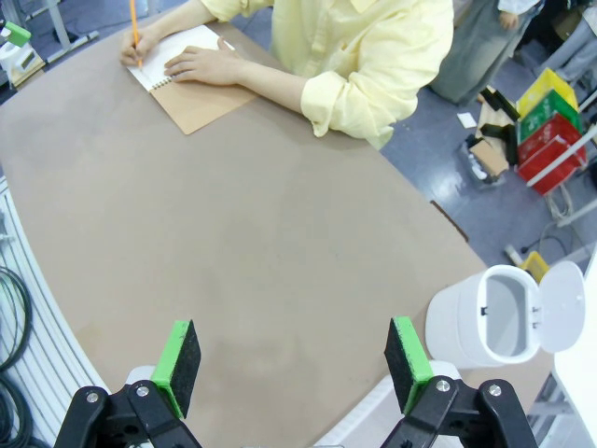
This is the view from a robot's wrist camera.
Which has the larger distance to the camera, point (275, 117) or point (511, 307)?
Point (275, 117).
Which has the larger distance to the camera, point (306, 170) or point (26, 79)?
Point (26, 79).
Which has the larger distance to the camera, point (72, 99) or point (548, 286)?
Point (72, 99).
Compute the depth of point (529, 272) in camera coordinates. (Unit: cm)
About 148 centimeters.
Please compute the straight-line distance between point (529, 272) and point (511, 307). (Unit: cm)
About 135 centimeters.
